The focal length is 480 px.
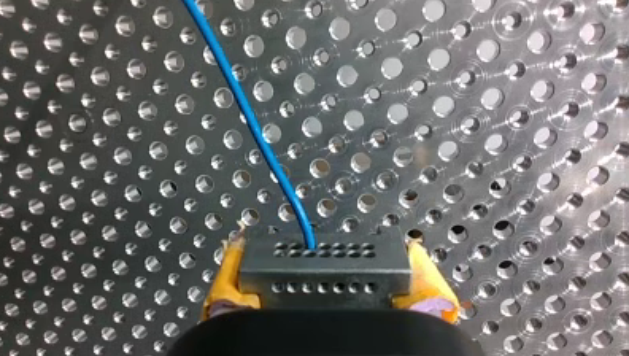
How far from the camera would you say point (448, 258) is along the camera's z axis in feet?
0.752

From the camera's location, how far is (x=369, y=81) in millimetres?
216

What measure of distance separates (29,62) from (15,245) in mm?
105

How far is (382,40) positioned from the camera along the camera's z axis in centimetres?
21.0

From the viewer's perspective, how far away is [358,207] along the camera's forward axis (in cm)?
23.1

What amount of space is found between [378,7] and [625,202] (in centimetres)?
13.7

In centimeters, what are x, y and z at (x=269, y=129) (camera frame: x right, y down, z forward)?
(-2.2, -2.3, 23.0)

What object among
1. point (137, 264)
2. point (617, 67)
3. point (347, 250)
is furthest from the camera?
point (137, 264)

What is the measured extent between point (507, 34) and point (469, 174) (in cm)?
6.1

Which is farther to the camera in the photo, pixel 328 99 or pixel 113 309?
pixel 113 309

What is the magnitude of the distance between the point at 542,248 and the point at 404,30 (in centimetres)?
11.7

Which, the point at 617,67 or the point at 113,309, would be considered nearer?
the point at 617,67

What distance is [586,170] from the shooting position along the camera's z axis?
0.684 ft

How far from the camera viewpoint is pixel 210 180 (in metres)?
0.242

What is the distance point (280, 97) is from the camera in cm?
22.5

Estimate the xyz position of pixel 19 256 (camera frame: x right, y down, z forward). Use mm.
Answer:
(-169, 45, 274)

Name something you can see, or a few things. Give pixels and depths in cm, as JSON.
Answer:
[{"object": "connector", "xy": [324, 277], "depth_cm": 11.5}, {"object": "perforated worktop", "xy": [493, 150], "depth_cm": 21.3}]

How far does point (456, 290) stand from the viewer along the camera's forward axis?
232 millimetres
